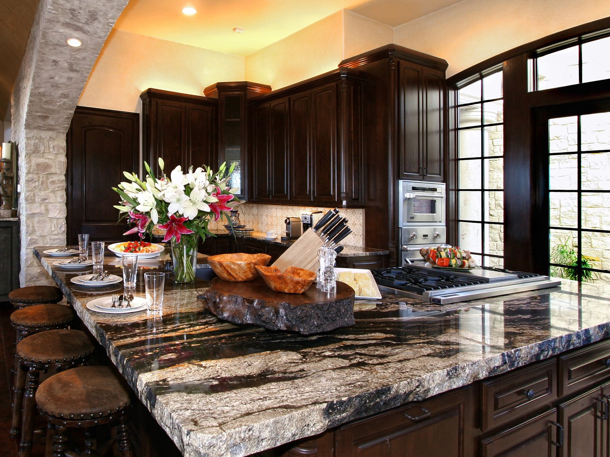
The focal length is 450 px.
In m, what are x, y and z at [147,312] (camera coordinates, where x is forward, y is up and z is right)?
(1.61, -0.30, -0.57)

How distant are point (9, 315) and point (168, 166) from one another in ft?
8.30

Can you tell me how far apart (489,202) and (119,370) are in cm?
411

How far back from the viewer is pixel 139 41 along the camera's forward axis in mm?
5633

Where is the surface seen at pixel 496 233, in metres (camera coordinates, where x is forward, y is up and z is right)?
(4.48, -0.05, 1.85)

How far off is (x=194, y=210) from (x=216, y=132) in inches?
164

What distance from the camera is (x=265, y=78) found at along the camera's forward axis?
6148mm

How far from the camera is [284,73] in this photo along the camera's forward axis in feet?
19.0

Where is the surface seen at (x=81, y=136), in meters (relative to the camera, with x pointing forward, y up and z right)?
(5.21, 1.08, -2.62)

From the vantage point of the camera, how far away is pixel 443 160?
15.8 ft

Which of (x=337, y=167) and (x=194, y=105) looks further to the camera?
(x=194, y=105)

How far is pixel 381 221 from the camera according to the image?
4.54m

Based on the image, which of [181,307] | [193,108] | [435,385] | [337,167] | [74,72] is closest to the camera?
[435,385]

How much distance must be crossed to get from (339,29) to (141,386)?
15.6 feet

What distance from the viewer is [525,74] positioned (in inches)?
162

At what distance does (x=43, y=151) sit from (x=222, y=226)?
231 centimetres

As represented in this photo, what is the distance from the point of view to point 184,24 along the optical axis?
5.30 meters

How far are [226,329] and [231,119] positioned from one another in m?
4.80

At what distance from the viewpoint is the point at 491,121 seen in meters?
4.50

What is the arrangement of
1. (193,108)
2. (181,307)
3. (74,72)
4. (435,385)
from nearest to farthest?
(435,385) → (181,307) → (74,72) → (193,108)

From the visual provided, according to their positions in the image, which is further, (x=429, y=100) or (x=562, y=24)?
(x=429, y=100)

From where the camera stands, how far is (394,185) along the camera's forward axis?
4422mm

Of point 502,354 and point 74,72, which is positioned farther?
point 74,72
